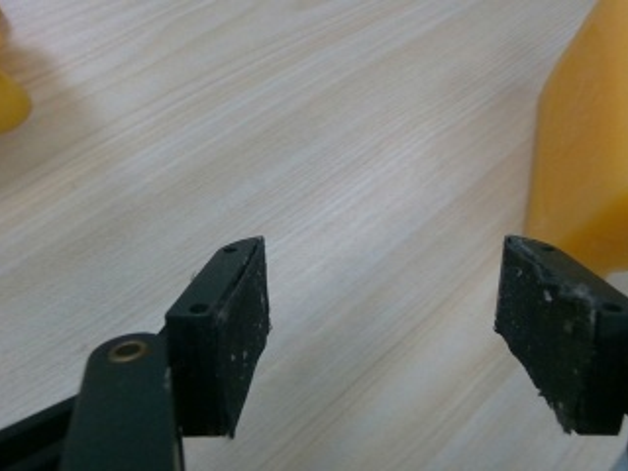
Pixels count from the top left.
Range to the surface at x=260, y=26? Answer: 21.5 centimeters
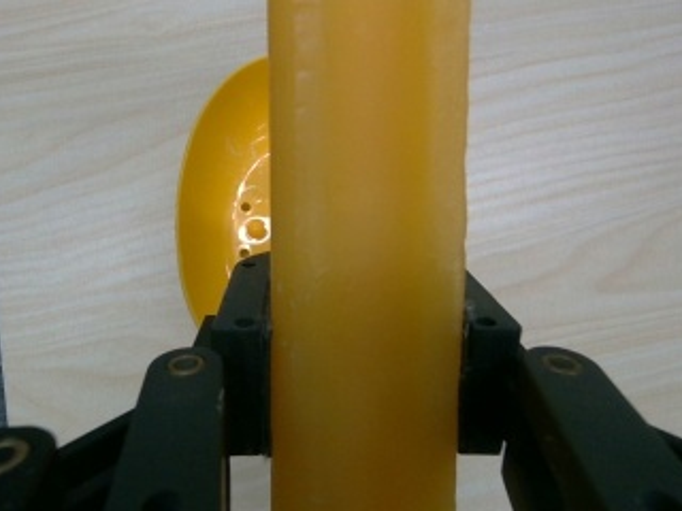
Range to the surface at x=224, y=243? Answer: 18.1 centimeters
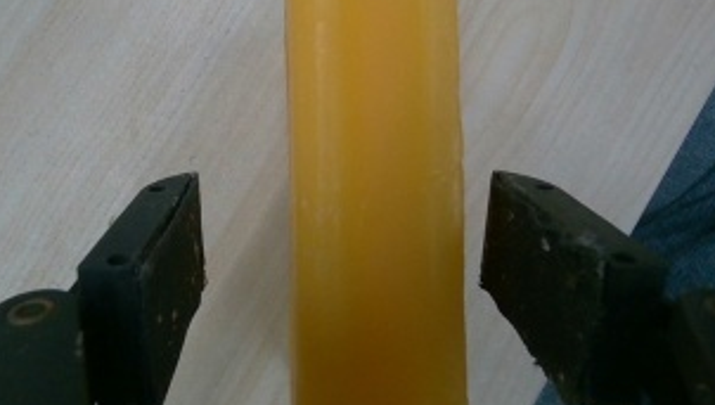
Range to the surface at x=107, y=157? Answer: 14.7 centimeters
